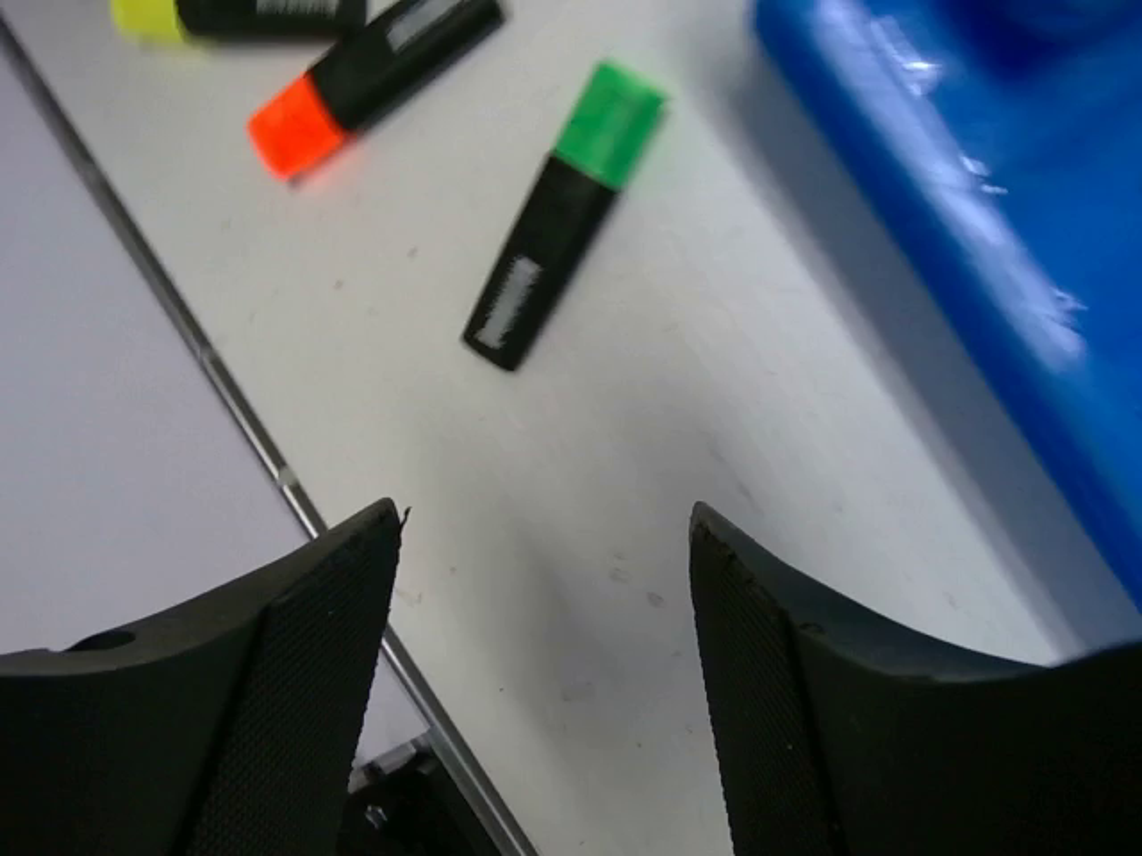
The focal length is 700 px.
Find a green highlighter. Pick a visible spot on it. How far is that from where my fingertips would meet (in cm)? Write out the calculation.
Where the fingertips would meet: pixel (541, 516), depth ≈ 14.9 cm
Green highlighter: pixel (604, 138), depth ≈ 22.3 cm
Ahead = object depth - fingertip depth = 22.3 - 14.9 = 7.4 cm
Right of the fingertips ≈ 1.7 cm
Down from the fingertips ≈ -11.3 cm
Total distance = √(ahead² + right² + down²) = √(7.4² + 1.7² + (-11.3)²) = 13.6 cm
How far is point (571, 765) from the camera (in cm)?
27.8
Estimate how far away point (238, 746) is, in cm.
7.8
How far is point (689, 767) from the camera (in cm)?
26.3
